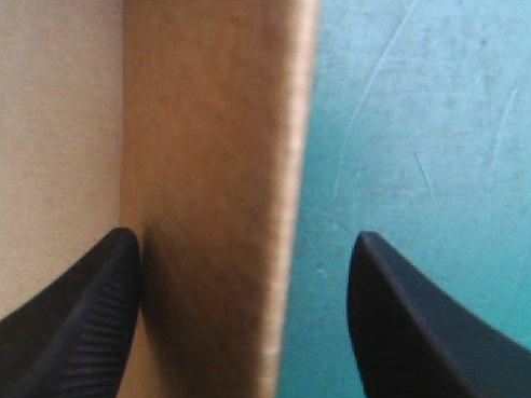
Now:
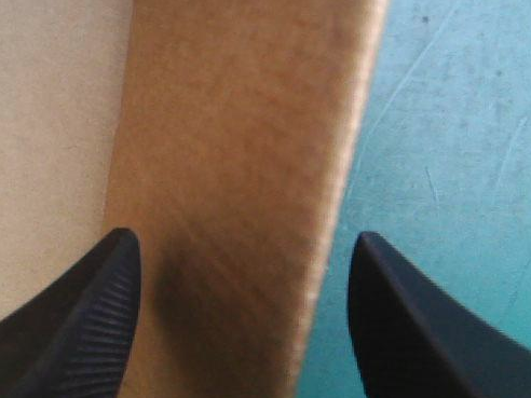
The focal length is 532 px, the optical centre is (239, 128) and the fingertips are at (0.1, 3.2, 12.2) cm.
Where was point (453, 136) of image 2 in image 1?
[441, 116]
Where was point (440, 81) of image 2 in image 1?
[421, 58]
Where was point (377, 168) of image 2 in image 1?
[362, 160]
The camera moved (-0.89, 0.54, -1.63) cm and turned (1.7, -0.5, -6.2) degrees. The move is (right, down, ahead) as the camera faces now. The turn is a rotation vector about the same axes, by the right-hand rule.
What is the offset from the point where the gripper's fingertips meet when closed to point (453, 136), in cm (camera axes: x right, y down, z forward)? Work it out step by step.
Match in image 1: (441, 116)
Lens distortion: small
Corrected for the turn = (441, 116) rotated by (-1.7, 0.5, 6.2) degrees = (446, 154)
Parallax in y = 154 − 136 = 18 px
Pixels from centre = 154 − 128 = 26 px
Depth = (focal length × move down − pixels from centre × move ahead) ÷ parallax = (532 × 0.54 − 26 × (-1.63)) ÷ 18 = (287.28 − (-42.38)) ÷ 18 = 329.66 ÷ 18 = 18.3 cm
Right of the camera = (x − centre x) × depth ÷ focal length = (453 − 239) × 18.3 ÷ 532 = 7.4 cm
Down from the camera = (y − centre y) × depth ÷ focal length = (136 − 128) × 18.3 ÷ 532 = 0.3 cm
From the fingertips = (right, down, depth) − fingertips = (7.4, 0.3, 18.3) − (0.1, 3.2, 12.2) = (7.3, -2.9, 6.1) cm
Between the fingers? no
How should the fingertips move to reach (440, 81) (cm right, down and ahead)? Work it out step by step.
Match in image 1: (421, 58)
Lens distortion: small
Corrected for the turn = (421, 58) rotated by (-1.7, 0.5, 6.2) degrees = (431, 94)
Parallax in y = 94 − 81 = 13 px
Pixels from centre = 94 − 128 = -34 px
Depth = (focal length × move down − pixels from centre × move ahead) ÷ parallax = (532 × 0.54 − (-34) × (-1.63)) ÷ 13 = (287.28 − 55.42) ÷ 13 = 231.86 ÷ 13 = 17.8 cm
Right of the camera = (x − centre x) × depth ÷ focal length = (440 − 239) × 17.8 ÷ 532 = 6.7 cm
Down from the camera = (y − centre y) × depth ÷ focal length = (81 − 128) × 17.8 ÷ 532 = -1.6 cm
From the fingertips = (right, down, depth) − fingertips = (6.7, -1.6, 17.8) − (0.1, 3.2, 12.2) = (6.6, -4.8, 5.6) cm
Between the fingers? no
